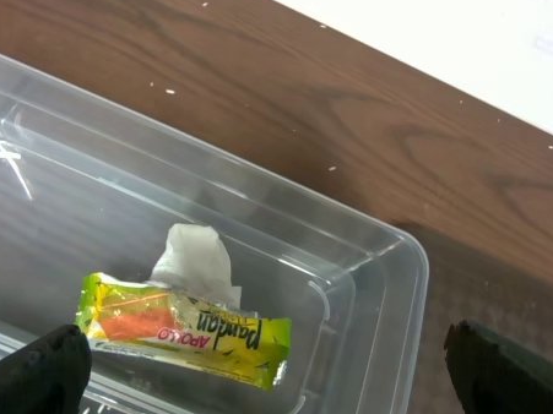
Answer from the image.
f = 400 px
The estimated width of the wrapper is 4.1 centimeters.
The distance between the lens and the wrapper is 24.6 centimeters.
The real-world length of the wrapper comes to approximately 13.6 centimeters.
